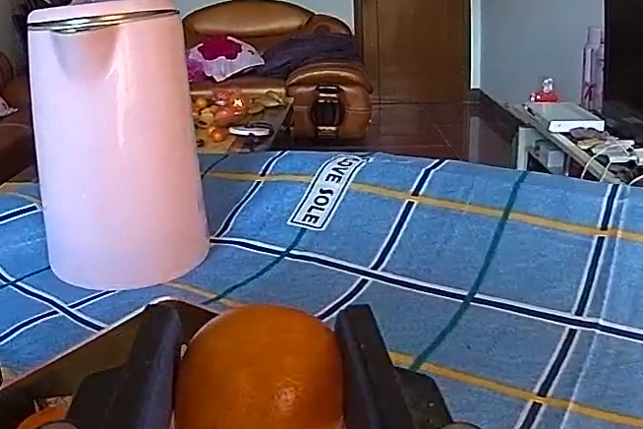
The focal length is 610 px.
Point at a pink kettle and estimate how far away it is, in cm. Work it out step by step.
Position in the image: (110, 86)
Opposite edges: (97, 2), (134, 287)
Span in pixels = √((134 − 97)² + (287 − 2)²) = 287 px
Real span ≈ 21.3 cm
Distance = focal length × real span / span in pixels = 610 × 21.3 / 287 = 45.3 cm
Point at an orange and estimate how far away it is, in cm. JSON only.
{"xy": [258, 392], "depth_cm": 10.1}
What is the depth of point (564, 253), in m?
0.39
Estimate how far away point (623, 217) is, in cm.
38.0
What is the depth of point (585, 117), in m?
2.02
